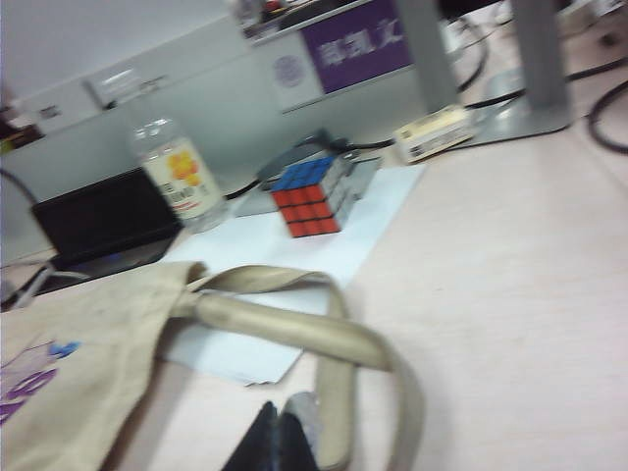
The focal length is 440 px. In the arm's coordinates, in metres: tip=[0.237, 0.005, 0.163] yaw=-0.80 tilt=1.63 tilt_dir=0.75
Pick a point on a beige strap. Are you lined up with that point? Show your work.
Beige strap: at (343, 342)
Spot straight below the gripper: below the picture
Gap right in the picture ≈ -0.027 m
Gap up in the picture ≈ 0.163 m
Picture right, in the arm's axes = (cos(yaw), sin(yaw)) = (cos(-0.80), sin(-0.80)) = (0.697, -0.717)
Picture up, in the arm's axes = (-sin(yaw), cos(yaw)) = (0.717, 0.697)
Move = gap right × picture right + gap up × picture up = -0.027 × (0.697, -0.717) + 0.163 × (0.717, 0.697) = (0.098, 0.133) m
Goal = tip + move = (0.237, 0.005) + (0.098, 0.133) = (0.335, 0.138) m
Distance to move = √(0.098² + 0.133²) = 0.165 m
Lined up (within 0.02 m)? 0.165 ≥ 0.02, so no
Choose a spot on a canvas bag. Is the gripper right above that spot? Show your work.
Canvas bag: at (77, 357)
Spot straight below the gripper: below the picture
Gap right in the picture ≈ -0.248 m
Gap up in the picture ≈ 0.206 m
Picture right, in the arm's axes = (cos(yaw), sin(yaw)) = (cos(-0.80), sin(-0.80)) = (0.697, -0.717)
Picture up, in the arm's axes = (-sin(yaw), cos(yaw)) = (0.717, 0.697)
Move = gap right × picture right + gap up × picture up = -0.248 × (0.697, -0.717) + 0.206 × (0.717, 0.697) = (-0.025, 0.321) m
Goal = tip + move = (0.237, 0.005) + (-0.025, 0.321) = (0.212, 0.326) m
Distance to move = √((-0.025)² + 0.321²) = 0.322 m
Lined up (within 0.02 m)? 0.322 ≥ 0.02, so no
